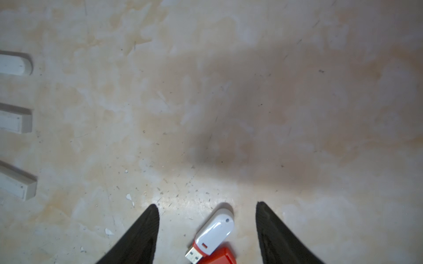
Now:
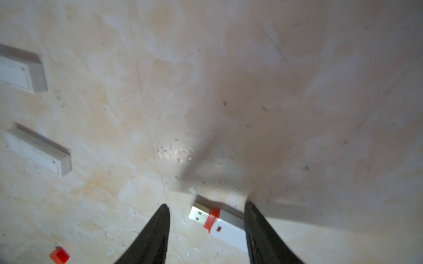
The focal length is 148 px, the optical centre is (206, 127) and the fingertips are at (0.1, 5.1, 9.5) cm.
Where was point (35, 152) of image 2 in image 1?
[8, 180]
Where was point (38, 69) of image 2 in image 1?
[29, 118]
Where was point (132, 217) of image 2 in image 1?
[82, 235]
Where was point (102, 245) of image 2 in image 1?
out of view
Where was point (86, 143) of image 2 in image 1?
[52, 169]
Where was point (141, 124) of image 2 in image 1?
[95, 149]
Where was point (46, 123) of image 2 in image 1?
[23, 156]
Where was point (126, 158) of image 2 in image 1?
[82, 177]
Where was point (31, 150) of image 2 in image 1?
[5, 179]
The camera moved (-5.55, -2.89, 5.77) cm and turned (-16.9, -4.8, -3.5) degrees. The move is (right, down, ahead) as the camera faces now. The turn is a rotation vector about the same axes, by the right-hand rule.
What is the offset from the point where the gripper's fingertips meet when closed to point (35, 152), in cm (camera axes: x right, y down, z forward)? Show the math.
Match in image 1: (8, 180)
Lens distortion: small
Corrected for the turn = (8, 180) rotated by (16.9, 4.8, 3.5) degrees = (45, 122)
Parallax in y = 122 - 152 = -30 px
Pixels from centre = 122 - 127 = -5 px
Depth = (focal length * move down - pixels from centre * move ahead) / parallax = (148 * (-2.89) - (-5) * 5.77) / (-30) = (-427.72 - (-28.85)) / (-30) = -398.87 / (-30) = 13.3 cm
Right of the camera: about -15.4 cm
Down from the camera: about 2.1 cm
From the fingertips = (right, down, depth) - fingertips = (-15.4, 2.1, 13.3) - (0.1, 5.1, 9.5) = (-15.5, -3.0, 3.8) cm
Would closing now pinch that exact spot? no
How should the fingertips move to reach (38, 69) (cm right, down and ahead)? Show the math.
Match in image 1: (29, 118)
Lens distortion: small
Corrected for the turn = (29, 118) rotated by (16.9, 4.8, 3.5) degrees = (48, 64)
Parallax in x = 48 - 38 = 10 px
Pixels from centre = 48 - 206 = -158 px
Depth = (focal length * move right - pixels from centre * move ahead) / parallax = (148 * (-5.55) - (-158) * 5.77) / 10 = (-821.4 - (-911.66)) / 10 = 90.26 / 10 = 9.0 cm
Right of the camera: about -10.3 cm
Down from the camera: about -3.3 cm
From the fingertips = (right, down, depth) - fingertips = (-10.3, -3.3, 9.0) - (0.1, 5.1, 9.5) = (-10.4, -8.4, -0.5) cm
Would closing now pinch that exact spot? no
